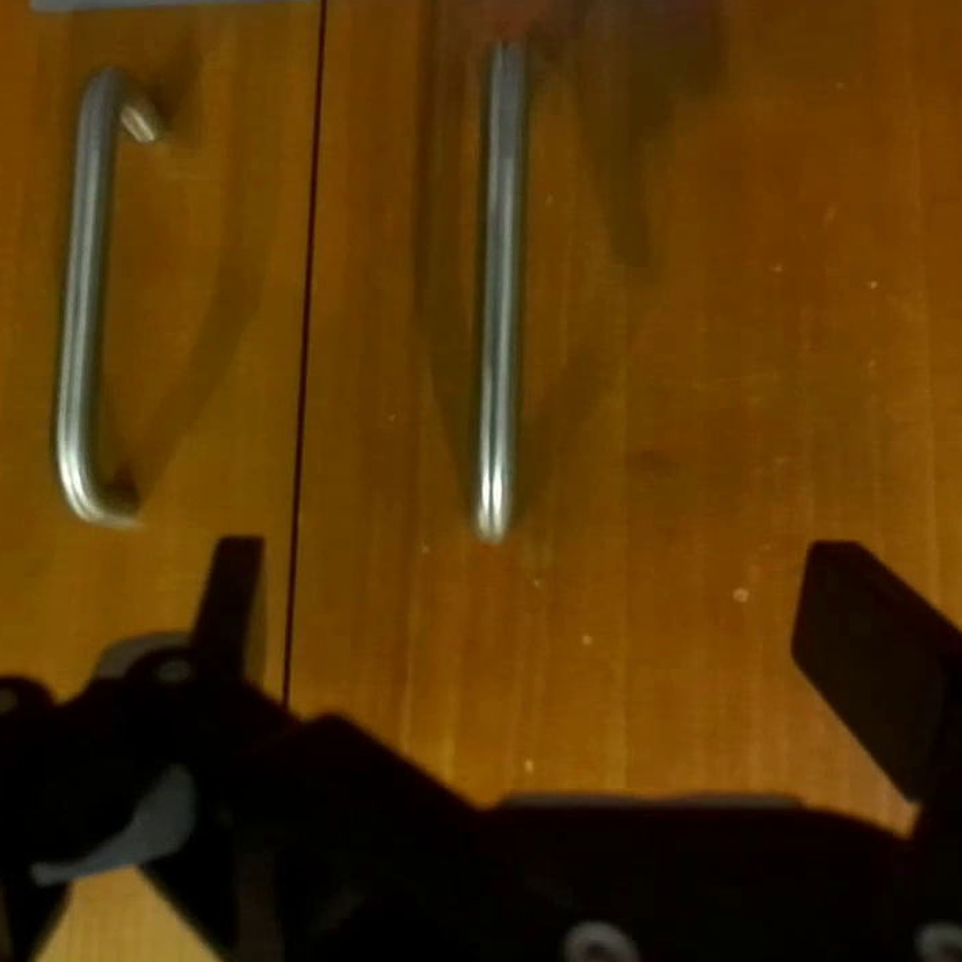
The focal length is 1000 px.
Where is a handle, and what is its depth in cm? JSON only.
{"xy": [504, 297], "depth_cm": 19.1}
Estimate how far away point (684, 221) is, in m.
0.222
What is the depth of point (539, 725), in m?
0.212
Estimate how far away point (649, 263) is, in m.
0.222
